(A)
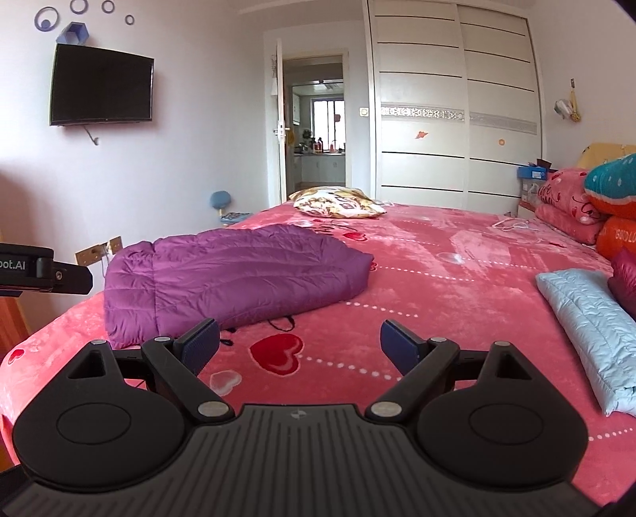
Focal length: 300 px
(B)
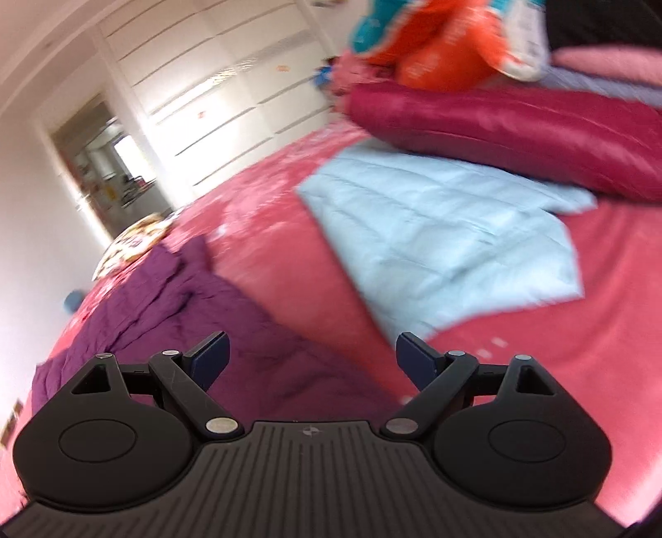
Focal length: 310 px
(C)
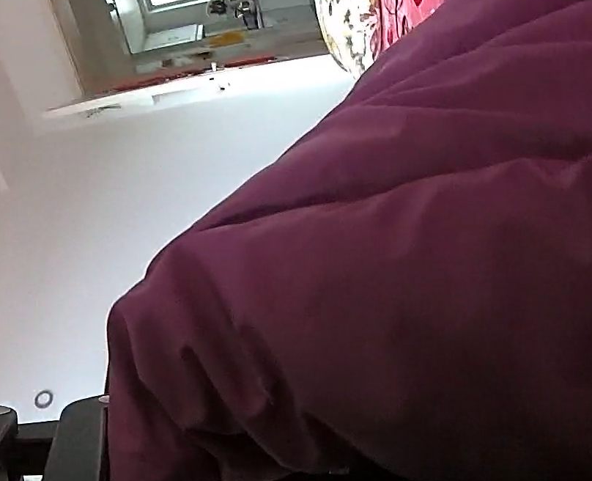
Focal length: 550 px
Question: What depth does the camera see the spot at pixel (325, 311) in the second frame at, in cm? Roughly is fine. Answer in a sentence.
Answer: The spot at pixel (325, 311) in the second frame sits 26 cm from the camera.

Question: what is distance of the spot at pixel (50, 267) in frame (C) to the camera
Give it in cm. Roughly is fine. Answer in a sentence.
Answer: The spot at pixel (50, 267) in frame (C) sits 244 cm from the camera.

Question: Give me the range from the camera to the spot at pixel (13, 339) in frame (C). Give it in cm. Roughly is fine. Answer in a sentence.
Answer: From where the picture was taken, the spot at pixel (13, 339) in frame (C) is about 216 cm away.

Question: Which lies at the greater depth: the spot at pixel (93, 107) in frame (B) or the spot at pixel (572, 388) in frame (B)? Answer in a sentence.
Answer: Given the spot at pixel (93, 107) in frame (B) and the spot at pixel (572, 388) in frame (B), the farther one from the lens is the spot at pixel (93, 107) in frame (B).

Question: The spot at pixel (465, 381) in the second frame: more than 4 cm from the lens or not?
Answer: Yes

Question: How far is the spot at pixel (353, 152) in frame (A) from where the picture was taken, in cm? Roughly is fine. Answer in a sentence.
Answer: The spot at pixel (353, 152) in frame (A) sits 258 cm from the camera.

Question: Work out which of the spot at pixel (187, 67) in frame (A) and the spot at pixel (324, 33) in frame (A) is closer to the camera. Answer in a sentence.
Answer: Comparing the spot at pixel (187, 67) in frame (A) and the spot at pixel (324, 33) in frame (A), the smaller distance from the camera belongs to the spot at pixel (187, 67) in frame (A).

